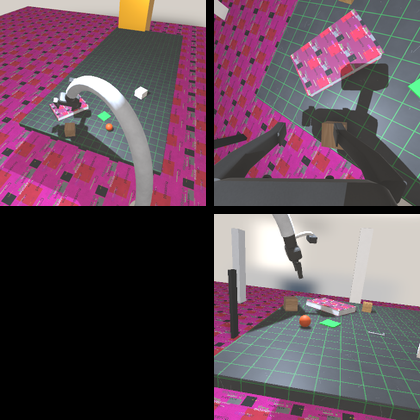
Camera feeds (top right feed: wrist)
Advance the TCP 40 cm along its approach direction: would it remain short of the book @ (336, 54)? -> Nope.
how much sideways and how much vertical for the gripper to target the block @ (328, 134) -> 3.6 cm right; 6.6 cm down.
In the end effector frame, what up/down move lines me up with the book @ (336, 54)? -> 10.9 cm up.
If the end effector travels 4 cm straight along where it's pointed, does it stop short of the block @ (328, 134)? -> Yep.
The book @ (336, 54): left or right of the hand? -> Right.
